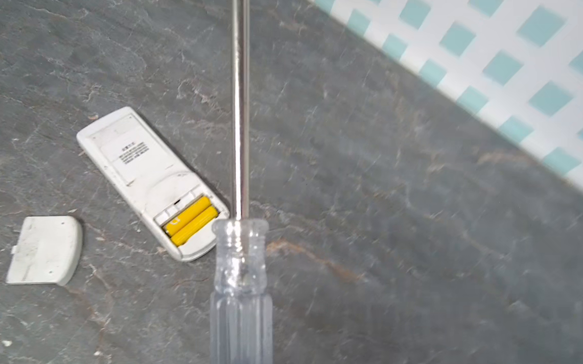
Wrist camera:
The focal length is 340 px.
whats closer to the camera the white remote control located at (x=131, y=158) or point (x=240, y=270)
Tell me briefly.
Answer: Should be point (x=240, y=270).
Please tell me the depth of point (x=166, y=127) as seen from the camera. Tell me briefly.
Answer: Estimated at 32.0 centimeters.
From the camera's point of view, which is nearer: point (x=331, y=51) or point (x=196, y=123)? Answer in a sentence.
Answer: The closer one is point (x=196, y=123).
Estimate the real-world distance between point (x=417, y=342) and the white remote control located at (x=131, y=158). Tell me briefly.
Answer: Somewhere around 26.8 centimeters.
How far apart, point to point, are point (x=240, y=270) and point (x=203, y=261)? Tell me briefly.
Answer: Close to 19.0 centimeters.
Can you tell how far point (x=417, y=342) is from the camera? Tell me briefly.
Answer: Somewhere near 28.0 centimeters.
